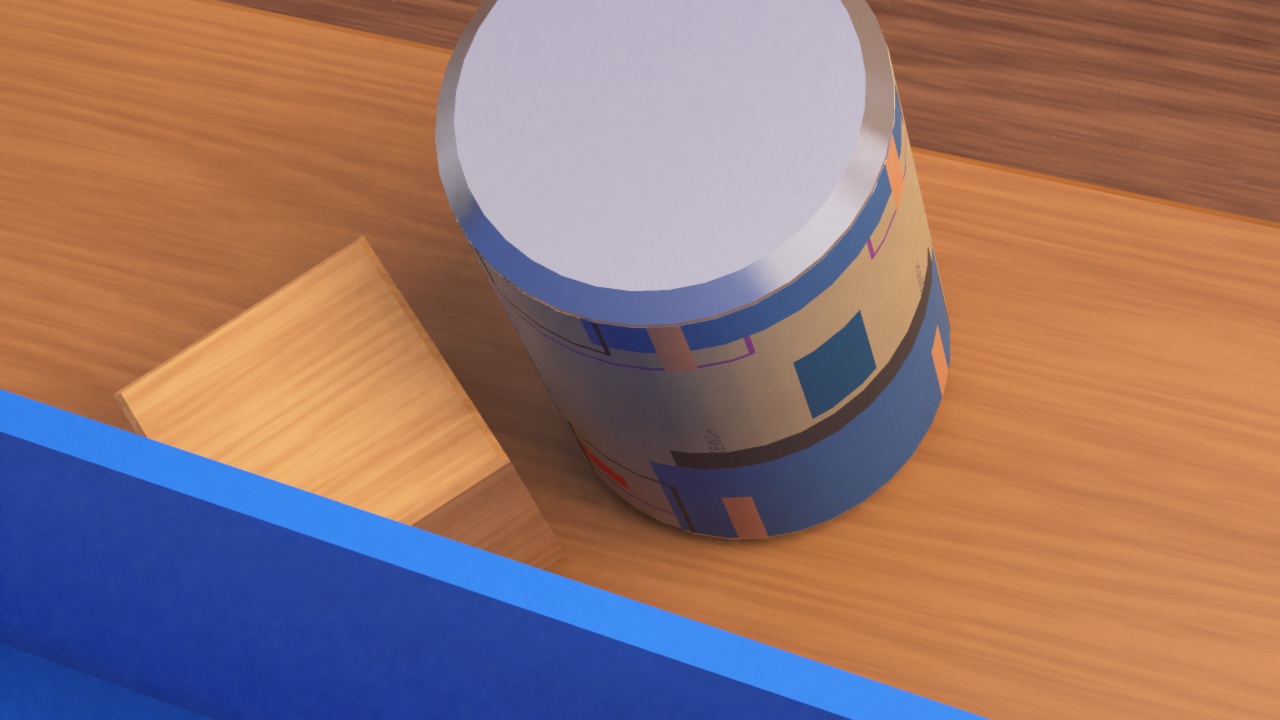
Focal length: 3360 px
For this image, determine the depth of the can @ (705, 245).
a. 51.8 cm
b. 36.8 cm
a.
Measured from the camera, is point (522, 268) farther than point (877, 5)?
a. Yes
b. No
b.
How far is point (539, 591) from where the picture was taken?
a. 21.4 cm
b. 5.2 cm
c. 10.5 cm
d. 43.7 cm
d.
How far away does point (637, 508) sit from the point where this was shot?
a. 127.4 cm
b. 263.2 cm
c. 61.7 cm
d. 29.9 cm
c.
